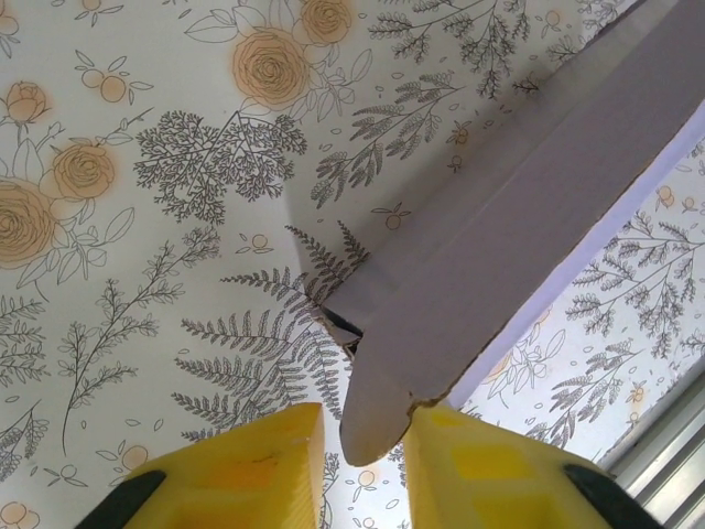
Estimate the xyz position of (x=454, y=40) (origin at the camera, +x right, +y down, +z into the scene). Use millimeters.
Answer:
(56, -129, 245)

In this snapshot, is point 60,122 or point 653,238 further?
point 653,238

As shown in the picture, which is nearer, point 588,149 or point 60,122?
point 588,149

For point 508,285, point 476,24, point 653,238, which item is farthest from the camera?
point 653,238

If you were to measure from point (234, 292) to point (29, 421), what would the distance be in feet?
0.373

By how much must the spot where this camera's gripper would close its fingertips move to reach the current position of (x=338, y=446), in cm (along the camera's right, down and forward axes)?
(-1.2, 6.6, 14.3)

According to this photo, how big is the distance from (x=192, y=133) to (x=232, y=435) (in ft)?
0.597

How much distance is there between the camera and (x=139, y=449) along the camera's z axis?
215 mm

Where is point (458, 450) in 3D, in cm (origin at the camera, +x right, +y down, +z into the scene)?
(1.7, 3.0, 7.0)

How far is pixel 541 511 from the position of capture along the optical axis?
0.193ft

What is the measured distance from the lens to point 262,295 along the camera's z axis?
22.6cm

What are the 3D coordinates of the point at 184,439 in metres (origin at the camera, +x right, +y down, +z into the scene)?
(-0.088, 0.090, 0.219)

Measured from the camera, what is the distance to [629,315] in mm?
274

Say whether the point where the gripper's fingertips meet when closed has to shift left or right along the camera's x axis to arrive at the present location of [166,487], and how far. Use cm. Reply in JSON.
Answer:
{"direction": "left", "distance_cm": 2.9}

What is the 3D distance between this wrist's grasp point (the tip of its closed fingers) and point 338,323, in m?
0.127

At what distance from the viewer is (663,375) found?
0.280m

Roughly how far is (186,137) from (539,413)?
0.841 feet

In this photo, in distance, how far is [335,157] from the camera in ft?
0.762

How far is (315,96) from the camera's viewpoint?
0.229 meters

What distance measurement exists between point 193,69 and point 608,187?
0.199m

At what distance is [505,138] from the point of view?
0.819 ft

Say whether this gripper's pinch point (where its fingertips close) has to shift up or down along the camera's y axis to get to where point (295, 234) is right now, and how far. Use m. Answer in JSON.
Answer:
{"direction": "up", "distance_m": 0.051}

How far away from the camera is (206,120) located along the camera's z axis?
8.59 inches

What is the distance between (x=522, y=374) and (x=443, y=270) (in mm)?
172

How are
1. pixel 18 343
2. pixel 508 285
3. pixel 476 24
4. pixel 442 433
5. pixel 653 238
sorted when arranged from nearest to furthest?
pixel 442 433, pixel 508 285, pixel 18 343, pixel 476 24, pixel 653 238

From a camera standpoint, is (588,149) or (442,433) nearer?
(442,433)

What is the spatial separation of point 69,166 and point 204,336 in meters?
0.105
